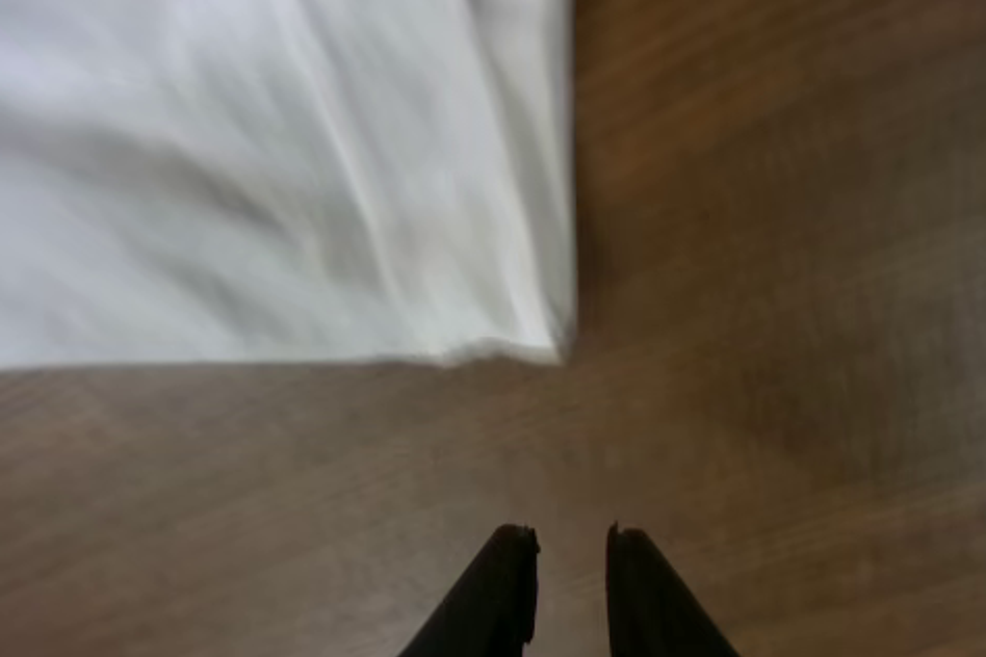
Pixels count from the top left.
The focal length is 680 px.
The planar move that aligns the end effector with the white cloth at (240, 127) is 2.4 inches left and 2.0 inches up.
Counting only the direction the gripper points, the white cloth at (240, 127) is ahead of the jaw tips by 2.0 inches.
